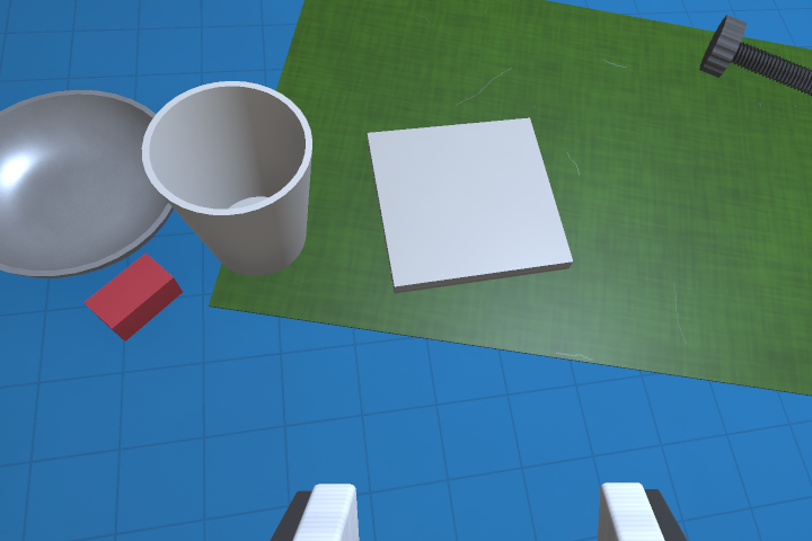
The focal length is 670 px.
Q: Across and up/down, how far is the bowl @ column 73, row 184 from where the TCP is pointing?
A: 8.7 inches left, then 0.6 inches up
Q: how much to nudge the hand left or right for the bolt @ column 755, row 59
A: 7.3 inches right
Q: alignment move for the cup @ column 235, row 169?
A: 5.0 inches left, then 0.9 inches up
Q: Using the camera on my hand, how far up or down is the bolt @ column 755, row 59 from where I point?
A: 3.3 inches up
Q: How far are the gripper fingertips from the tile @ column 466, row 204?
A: approx. 11.4 inches
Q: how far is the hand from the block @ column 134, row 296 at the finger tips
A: approx. 11.0 inches
